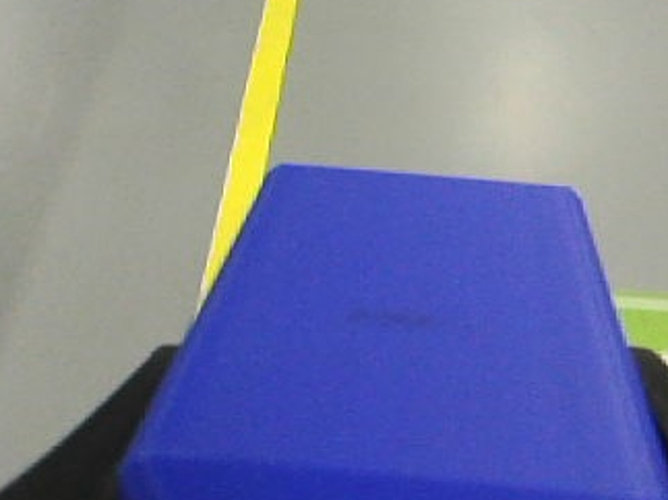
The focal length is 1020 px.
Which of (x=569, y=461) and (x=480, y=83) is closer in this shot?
(x=569, y=461)

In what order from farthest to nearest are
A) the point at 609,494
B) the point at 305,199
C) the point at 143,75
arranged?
the point at 143,75
the point at 305,199
the point at 609,494

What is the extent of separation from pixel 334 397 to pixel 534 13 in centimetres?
183.7

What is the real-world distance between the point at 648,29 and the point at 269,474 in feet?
6.14

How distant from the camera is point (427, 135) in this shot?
5.298 ft

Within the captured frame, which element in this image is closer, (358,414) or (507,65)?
(358,414)

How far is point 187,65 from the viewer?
1715mm

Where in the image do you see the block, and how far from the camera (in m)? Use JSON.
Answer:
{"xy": [400, 410], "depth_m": 0.098}

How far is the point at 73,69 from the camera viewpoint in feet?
5.57

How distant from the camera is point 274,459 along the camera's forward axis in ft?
0.30

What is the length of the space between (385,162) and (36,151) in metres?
0.52

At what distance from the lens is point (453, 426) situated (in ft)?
0.31

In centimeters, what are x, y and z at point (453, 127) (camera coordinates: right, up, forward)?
(19.2, 19.7, 162.7)

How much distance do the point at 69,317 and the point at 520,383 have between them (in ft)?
4.31

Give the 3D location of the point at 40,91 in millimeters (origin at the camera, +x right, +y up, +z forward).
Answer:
(-463, 253, 1658)

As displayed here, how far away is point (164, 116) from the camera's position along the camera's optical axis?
162.9cm

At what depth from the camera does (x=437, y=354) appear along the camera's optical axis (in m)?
0.11

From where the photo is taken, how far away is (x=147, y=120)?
1.62 meters
